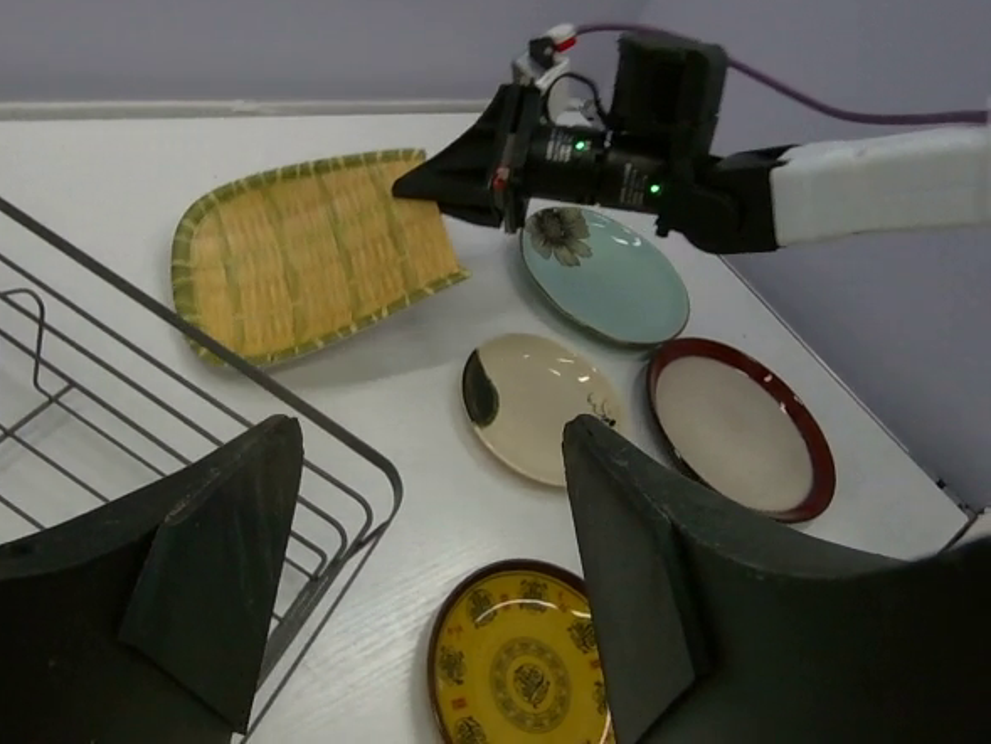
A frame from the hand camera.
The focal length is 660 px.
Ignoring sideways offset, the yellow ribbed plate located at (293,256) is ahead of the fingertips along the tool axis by 30.1cm.
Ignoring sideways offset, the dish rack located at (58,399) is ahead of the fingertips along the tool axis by 15.2cm.
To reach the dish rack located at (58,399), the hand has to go left.
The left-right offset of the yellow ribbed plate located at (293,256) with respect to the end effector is 12.2cm left.
